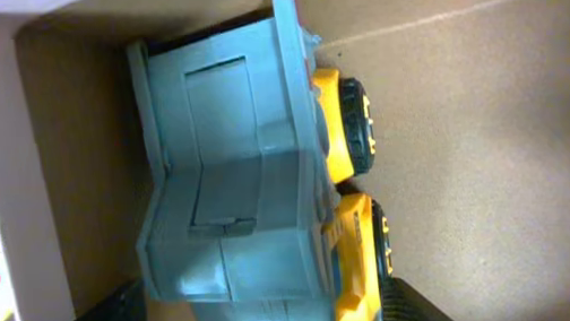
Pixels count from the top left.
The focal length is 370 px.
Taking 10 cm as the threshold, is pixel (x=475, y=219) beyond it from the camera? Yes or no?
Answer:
yes
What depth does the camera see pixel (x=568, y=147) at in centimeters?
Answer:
13.5 cm
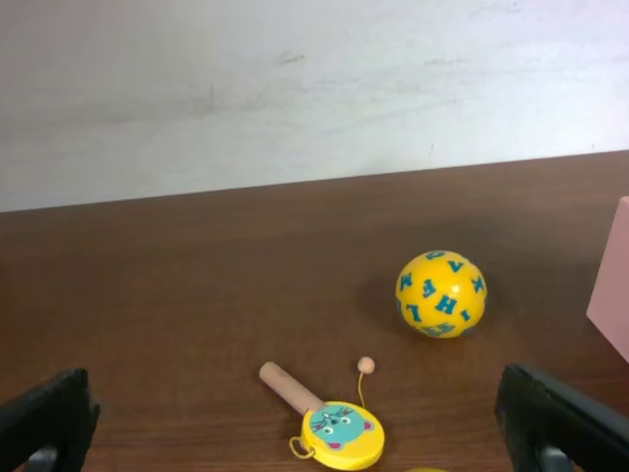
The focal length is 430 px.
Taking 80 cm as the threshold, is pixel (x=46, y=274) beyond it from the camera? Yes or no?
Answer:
no
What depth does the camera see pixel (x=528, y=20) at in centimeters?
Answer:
51.8 cm
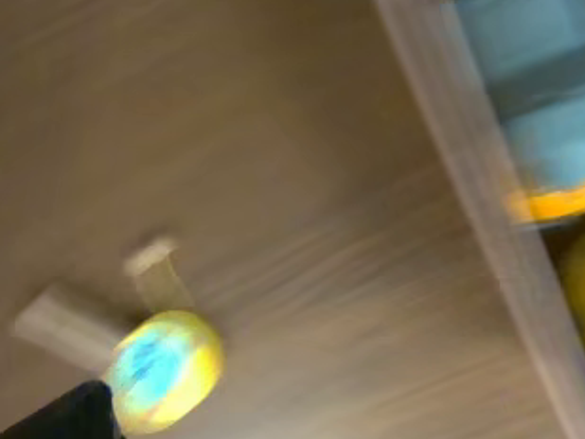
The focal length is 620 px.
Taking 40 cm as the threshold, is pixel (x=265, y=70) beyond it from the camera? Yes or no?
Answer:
no
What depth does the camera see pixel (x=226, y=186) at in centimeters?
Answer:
31.9 cm
